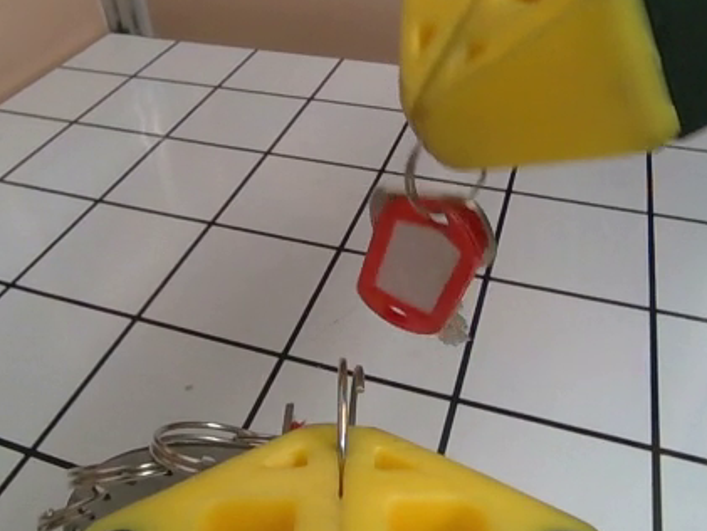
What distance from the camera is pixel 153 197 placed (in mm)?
511

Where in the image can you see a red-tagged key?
(424, 262)

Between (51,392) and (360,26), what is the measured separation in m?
0.532

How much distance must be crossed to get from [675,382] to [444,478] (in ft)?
1.097

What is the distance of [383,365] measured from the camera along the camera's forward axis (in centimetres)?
38.1

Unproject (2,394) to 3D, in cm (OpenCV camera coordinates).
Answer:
(-19.8, 7.2, 37.2)

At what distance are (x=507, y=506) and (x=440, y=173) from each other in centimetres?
46.5

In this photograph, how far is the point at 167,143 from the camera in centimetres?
56.9

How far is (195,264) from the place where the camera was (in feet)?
1.475

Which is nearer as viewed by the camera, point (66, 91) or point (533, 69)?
point (533, 69)

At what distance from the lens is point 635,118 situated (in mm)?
104

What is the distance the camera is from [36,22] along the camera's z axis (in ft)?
2.325

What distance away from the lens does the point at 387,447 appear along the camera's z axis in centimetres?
8.6

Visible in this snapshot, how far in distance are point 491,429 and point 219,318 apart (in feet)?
0.571

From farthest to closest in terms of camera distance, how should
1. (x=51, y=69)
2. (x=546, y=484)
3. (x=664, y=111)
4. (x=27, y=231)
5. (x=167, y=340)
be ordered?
(x=51, y=69) → (x=27, y=231) → (x=167, y=340) → (x=546, y=484) → (x=664, y=111)

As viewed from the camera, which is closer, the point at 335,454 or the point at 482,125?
the point at 335,454

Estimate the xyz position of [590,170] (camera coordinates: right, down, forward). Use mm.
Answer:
(184, -74, 519)

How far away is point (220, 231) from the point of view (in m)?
0.476
